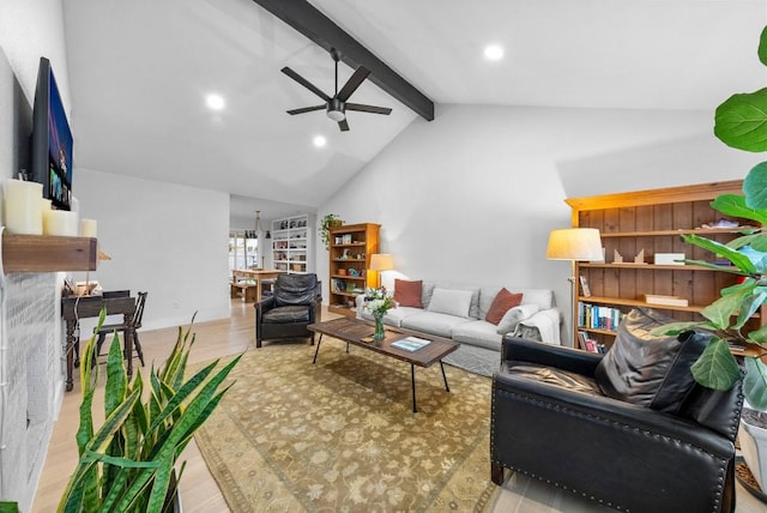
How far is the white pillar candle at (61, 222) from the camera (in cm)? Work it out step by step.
Endpoints: (43, 222), (78, 222)
Real size ~ 12.1 cm
Size in the image = 78 - 43 = 35 px
Focal length ~ 290 px
Distance from the camera = focal length * real size / size in the image = 290 * 12.1 / 35 = 100.3 cm
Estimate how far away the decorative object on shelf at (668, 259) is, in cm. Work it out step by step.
Endpoints: (653, 259), (685, 259)
Real size ~ 28.0 cm
Size in the image = 685 - 653 = 32 px
Distance from the camera = focal length * real size / size in the image = 290 * 28.0 / 32 = 253.8 cm
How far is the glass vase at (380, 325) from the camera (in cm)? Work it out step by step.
Endpoints: (379, 313), (379, 341)
Real size ~ 26.4 cm
Size in the image = 341 - 313 = 28 px
Distance from the camera = focal length * real size / size in the image = 290 * 26.4 / 28 = 273.4 cm
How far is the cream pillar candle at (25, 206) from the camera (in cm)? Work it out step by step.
Endpoints: (22, 180), (22, 234)
Real size ~ 16.7 cm
Size in the image = 234 - 180 = 54 px
Distance from the camera = focal length * real size / size in the image = 290 * 16.7 / 54 = 89.7 cm
